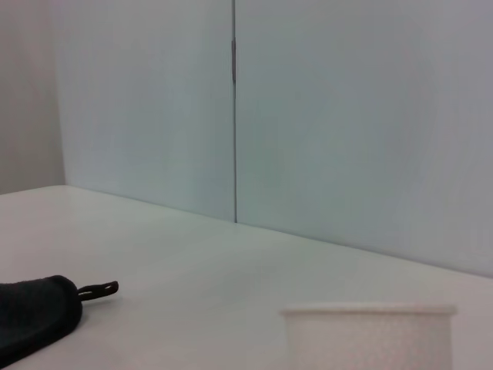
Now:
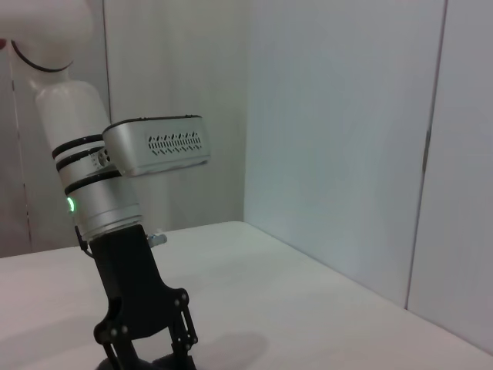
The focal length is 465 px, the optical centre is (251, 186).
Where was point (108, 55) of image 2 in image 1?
out of view
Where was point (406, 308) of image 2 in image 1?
[235, 222]
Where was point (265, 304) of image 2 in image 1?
[89, 239]
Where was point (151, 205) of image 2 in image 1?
out of view
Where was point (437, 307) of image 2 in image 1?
[261, 211]
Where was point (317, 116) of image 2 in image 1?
[129, 51]
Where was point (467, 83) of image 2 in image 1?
out of view
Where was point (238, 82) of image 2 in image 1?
[46, 50]
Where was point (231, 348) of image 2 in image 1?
[47, 274]
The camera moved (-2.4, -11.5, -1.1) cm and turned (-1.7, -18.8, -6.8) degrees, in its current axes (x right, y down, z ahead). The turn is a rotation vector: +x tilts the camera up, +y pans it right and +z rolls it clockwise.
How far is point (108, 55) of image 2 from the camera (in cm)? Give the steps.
Same point in image 1: out of view, so can't triangulate
Estimated depth ≈ 181.4 cm
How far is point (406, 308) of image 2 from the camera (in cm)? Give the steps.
Same point in image 1: (235, 222)
Lens distortion: small
With the camera's turn undone = (235, 222) rotated by (1.7, 18.8, 6.8) degrees = (388, 216)
Shift in y = 216 - 308 = -92 px
Pixels from centre = 216 - 186 = 30 px
Depth = (focal length × move down - pixels from centre × move ahead) / shift = (465 × (-11.5) - 30 × (-1.1)) / (-92) = (-5347.5 - (-33)) / (-92) = -5314.5 / (-92) = 57.8 cm
